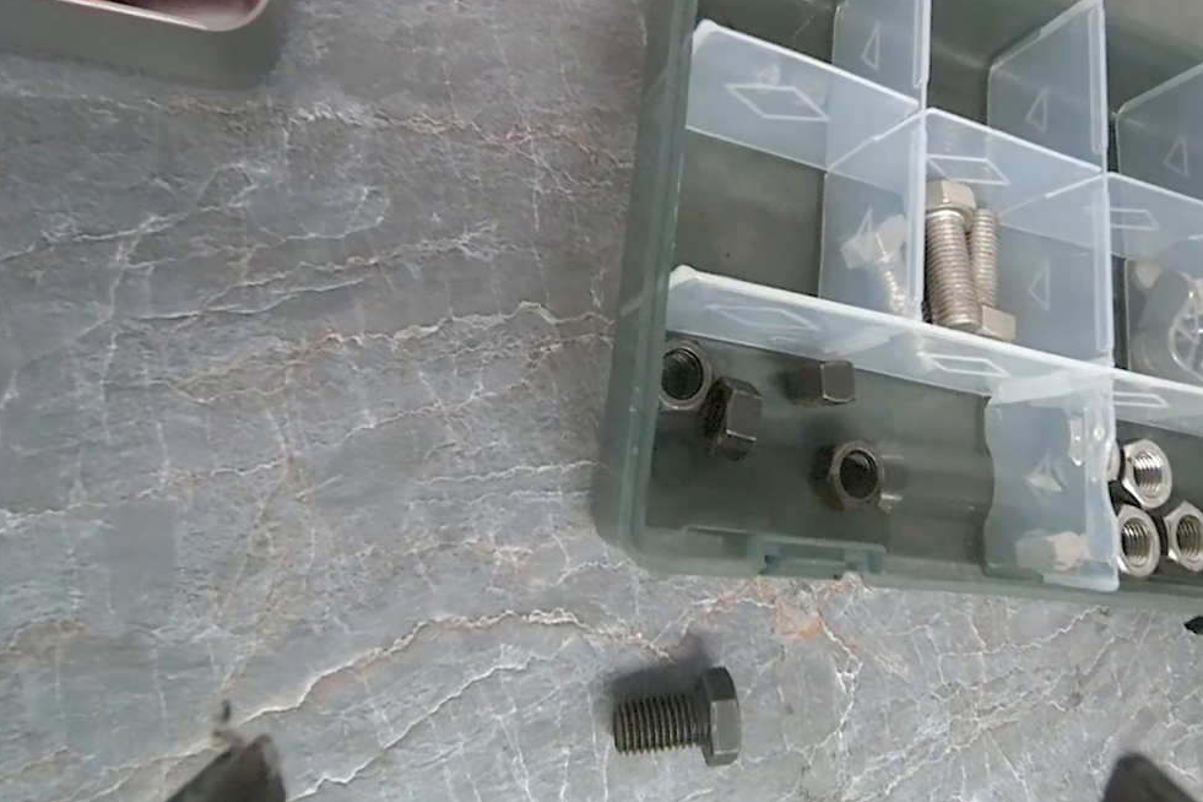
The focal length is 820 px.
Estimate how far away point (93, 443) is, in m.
0.20
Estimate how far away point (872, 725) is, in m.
0.26
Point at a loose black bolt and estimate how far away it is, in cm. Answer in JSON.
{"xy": [675, 715], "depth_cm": 22.4}
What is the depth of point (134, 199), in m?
0.21
